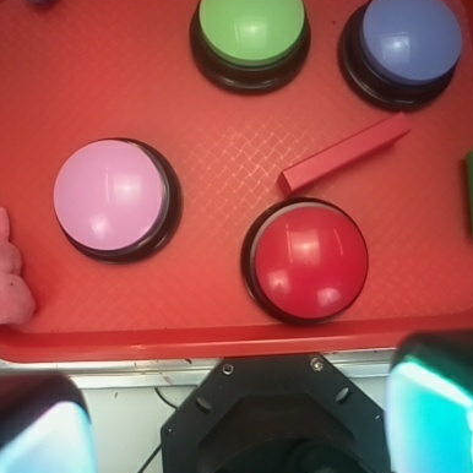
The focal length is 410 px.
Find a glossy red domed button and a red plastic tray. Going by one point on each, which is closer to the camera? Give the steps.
Glossy red domed button: pixel (306, 259), depth ≈ 25.4 cm
Red plastic tray: pixel (216, 88), depth ≈ 29.5 cm
Comparison: 25.4 < 29.5
Answer: glossy red domed button
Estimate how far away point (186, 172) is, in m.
0.292
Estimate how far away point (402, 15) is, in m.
0.265
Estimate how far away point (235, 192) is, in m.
0.291
